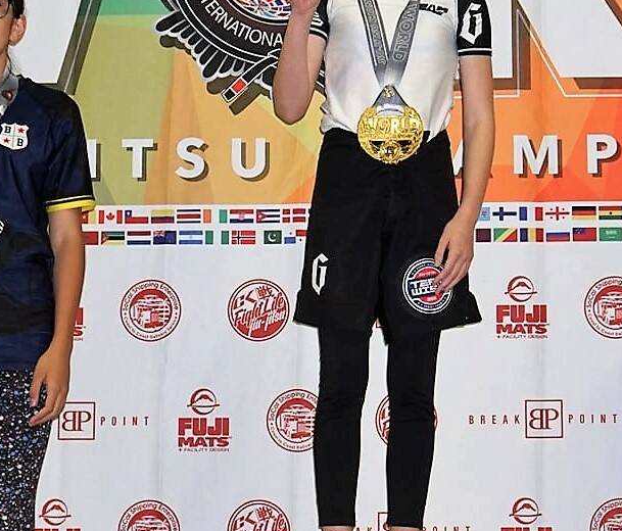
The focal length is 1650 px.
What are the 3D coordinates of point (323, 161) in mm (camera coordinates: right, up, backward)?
(24, 200, -3184)

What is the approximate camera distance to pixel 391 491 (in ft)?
9.78

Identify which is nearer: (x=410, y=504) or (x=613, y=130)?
(x=410, y=504)

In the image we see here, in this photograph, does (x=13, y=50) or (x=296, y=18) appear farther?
(x=13, y=50)

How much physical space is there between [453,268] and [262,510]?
0.97 metres

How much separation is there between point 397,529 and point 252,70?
133 centimetres

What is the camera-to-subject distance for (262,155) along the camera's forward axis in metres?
3.85

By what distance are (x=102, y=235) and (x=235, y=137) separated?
379mm

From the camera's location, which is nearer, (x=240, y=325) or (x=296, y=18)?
(x=296, y=18)

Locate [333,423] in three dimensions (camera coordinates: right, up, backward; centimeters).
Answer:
(4, -29, -302)

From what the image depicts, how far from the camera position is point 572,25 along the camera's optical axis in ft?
12.6

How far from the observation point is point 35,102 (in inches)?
128

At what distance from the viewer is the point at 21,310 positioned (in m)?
3.14

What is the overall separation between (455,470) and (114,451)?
2.52 ft

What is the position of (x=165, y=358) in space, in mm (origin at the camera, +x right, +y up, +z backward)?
(-329, -212, -3801)

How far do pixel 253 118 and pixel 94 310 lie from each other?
0.57m

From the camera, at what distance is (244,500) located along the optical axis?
148 inches

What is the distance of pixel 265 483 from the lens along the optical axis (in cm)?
376

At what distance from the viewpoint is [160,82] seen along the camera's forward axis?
12.7 ft

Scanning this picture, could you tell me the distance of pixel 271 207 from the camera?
383cm

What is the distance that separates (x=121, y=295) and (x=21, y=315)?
0.69 metres
